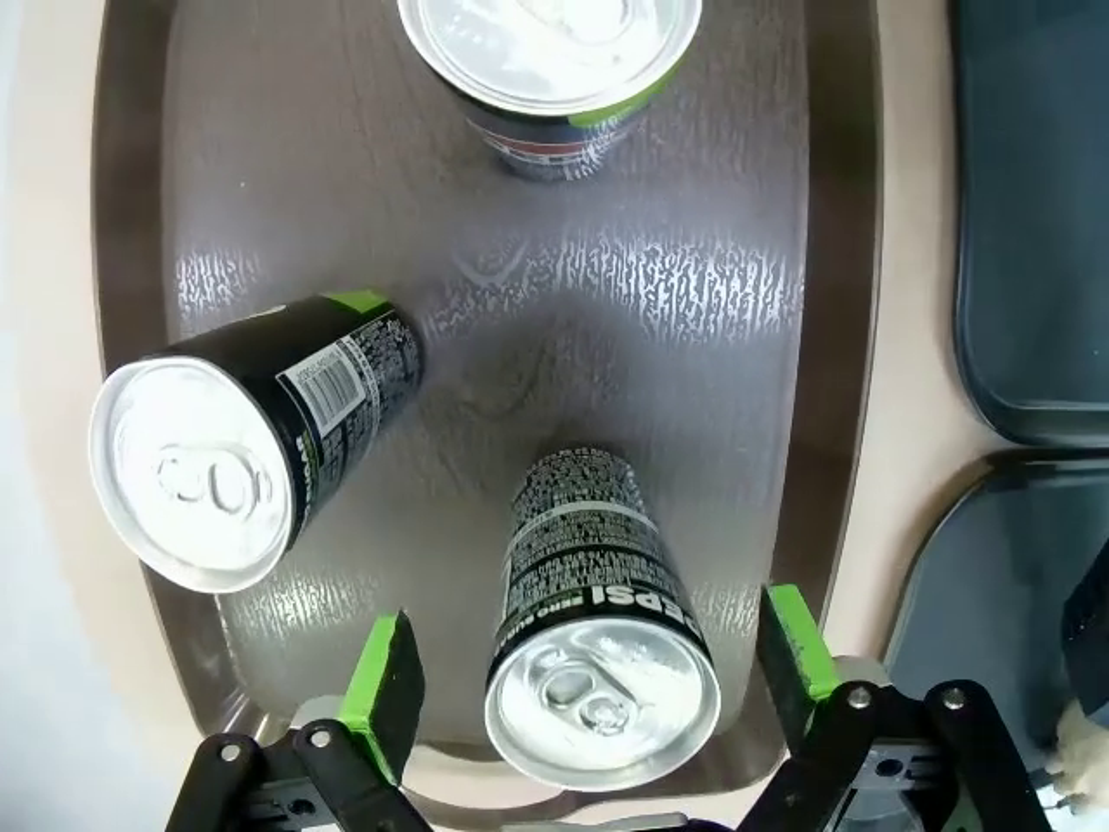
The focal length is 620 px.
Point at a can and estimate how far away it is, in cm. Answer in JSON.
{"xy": [602, 689], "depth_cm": 12.7}
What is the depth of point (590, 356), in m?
0.223
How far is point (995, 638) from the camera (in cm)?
27.7
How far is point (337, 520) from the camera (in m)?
0.244
